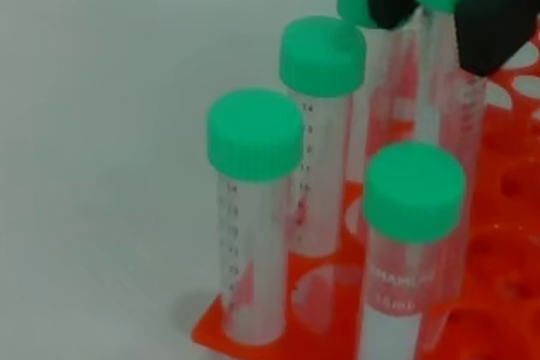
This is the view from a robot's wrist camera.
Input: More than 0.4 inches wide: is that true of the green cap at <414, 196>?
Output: Yes.
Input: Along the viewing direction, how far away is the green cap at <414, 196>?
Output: 0.210 meters.
